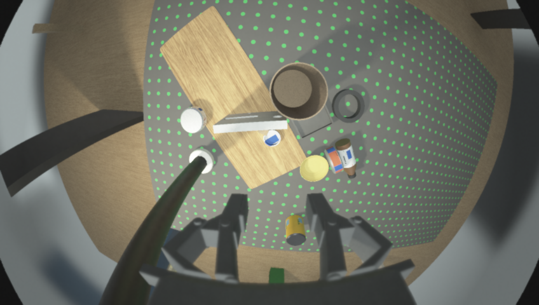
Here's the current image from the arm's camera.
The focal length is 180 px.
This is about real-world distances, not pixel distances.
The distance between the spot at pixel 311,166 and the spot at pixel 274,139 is 0.157 m.
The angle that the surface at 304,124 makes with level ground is 0 degrees.
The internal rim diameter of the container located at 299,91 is 0.119 m.
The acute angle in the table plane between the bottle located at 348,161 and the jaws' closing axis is 64 degrees.
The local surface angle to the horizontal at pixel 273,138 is 0 degrees.
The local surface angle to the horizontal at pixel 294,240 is 0 degrees.
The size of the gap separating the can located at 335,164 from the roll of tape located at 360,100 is 0.083 m.
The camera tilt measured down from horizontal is 67 degrees.
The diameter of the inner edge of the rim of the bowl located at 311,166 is 0.094 m.
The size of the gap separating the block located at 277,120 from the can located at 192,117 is 0.073 m.
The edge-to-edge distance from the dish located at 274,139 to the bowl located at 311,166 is 0.096 m.
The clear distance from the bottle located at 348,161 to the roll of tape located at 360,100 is 0.052 m.
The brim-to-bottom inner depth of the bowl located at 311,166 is 0.026 m.
